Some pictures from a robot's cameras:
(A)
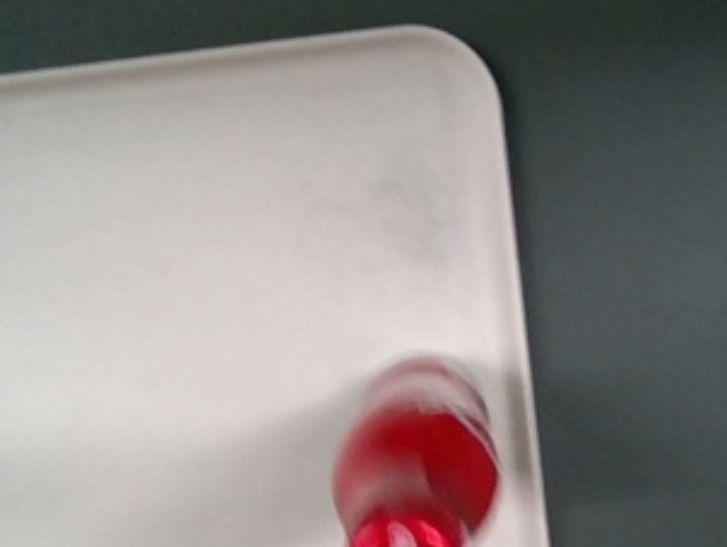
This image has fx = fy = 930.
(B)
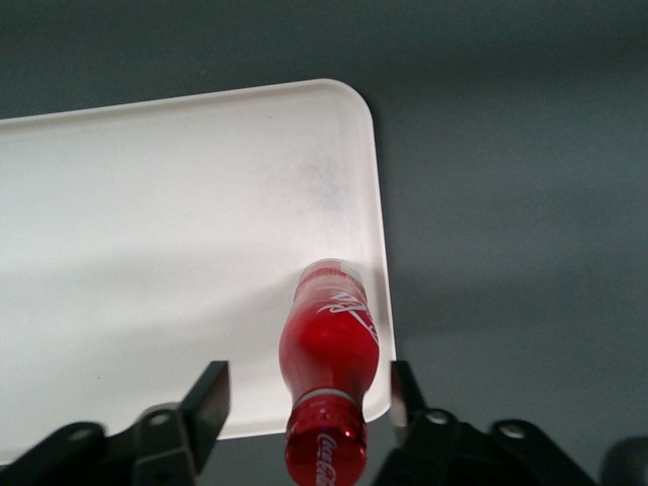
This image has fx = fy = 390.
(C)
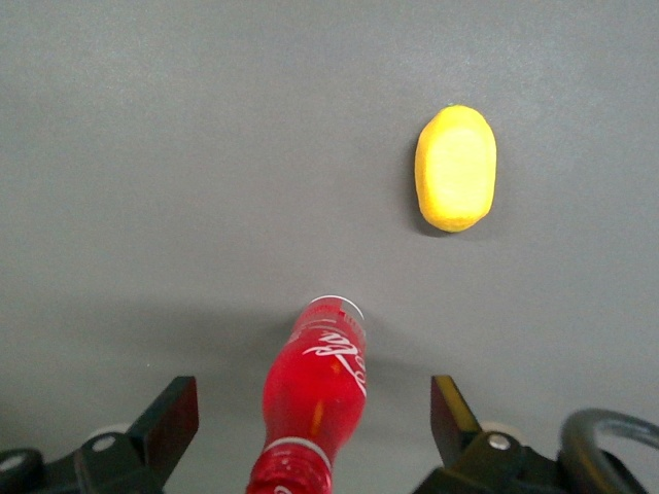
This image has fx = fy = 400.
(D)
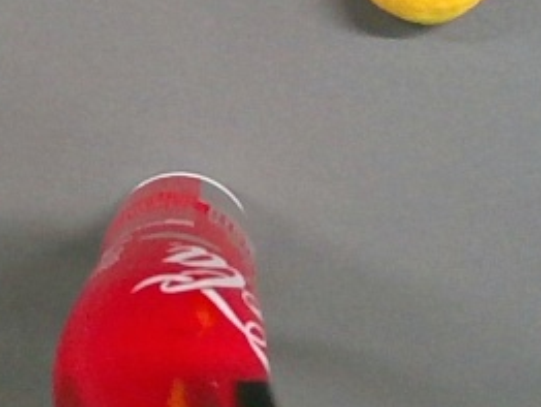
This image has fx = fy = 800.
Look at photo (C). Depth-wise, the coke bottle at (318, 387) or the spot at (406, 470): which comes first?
The coke bottle at (318, 387)
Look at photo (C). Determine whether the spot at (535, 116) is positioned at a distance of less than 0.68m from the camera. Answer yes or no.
Yes
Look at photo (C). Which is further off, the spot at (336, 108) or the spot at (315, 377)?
The spot at (336, 108)
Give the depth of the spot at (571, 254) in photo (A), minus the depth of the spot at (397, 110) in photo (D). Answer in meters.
0.088m
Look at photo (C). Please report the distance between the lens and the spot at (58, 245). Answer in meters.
Around 0.309m
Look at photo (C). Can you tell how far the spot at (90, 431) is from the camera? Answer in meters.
Around 0.327m
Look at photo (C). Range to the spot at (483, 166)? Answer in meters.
Around 0.250m
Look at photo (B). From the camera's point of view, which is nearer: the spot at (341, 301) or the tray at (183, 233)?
The spot at (341, 301)
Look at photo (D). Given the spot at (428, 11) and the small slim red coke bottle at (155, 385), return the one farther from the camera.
The spot at (428, 11)
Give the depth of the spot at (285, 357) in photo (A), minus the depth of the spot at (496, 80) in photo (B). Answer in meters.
0.108m
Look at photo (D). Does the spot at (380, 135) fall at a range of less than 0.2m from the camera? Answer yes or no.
No
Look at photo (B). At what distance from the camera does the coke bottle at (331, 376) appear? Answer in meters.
Around 0.157m
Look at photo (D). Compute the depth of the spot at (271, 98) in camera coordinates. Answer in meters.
Around 0.285m
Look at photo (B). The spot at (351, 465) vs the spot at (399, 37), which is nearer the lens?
The spot at (351, 465)
